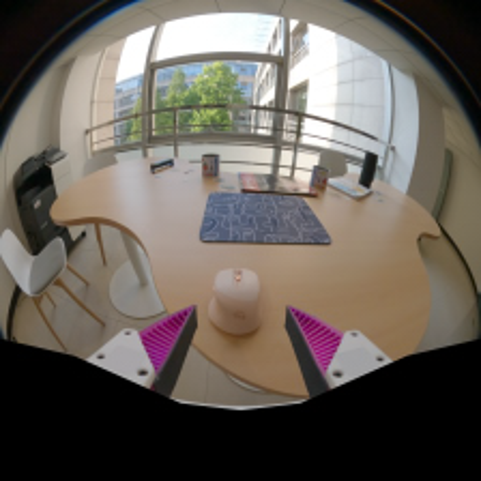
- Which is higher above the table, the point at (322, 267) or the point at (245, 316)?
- The point at (245, 316) is higher.
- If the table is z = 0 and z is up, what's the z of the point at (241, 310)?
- Its height is 3.3 cm.
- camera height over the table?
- It's 23.5 cm up.
